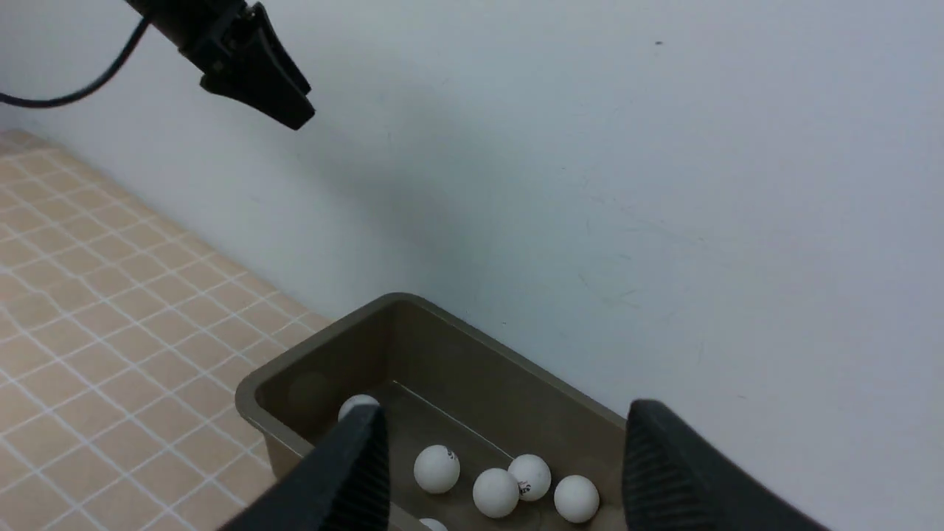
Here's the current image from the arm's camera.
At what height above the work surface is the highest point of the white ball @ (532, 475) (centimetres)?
3.7 cm
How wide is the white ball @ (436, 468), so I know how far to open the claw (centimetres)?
4.0 cm
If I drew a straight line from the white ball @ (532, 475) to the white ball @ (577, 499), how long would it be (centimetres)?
4.3 cm
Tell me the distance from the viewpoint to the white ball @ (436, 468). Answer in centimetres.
58.1 cm
